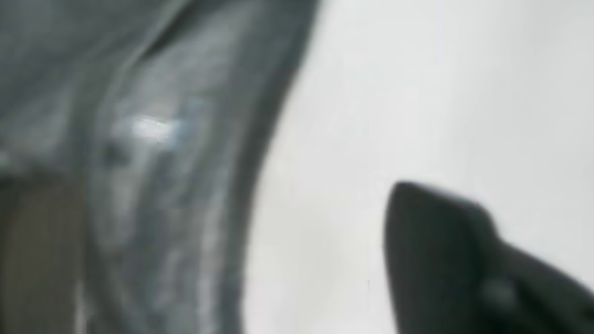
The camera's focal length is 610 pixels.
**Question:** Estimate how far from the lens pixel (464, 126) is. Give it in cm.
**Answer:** about 20.9 cm

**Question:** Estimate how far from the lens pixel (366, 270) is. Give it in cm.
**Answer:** about 20.6 cm

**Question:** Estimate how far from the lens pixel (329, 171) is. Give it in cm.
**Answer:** about 21.5 cm

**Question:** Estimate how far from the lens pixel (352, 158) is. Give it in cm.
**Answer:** about 21.4 cm

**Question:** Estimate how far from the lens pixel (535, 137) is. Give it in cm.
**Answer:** about 20.4 cm

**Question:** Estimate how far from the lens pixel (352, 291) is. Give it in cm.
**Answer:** about 20.5 cm

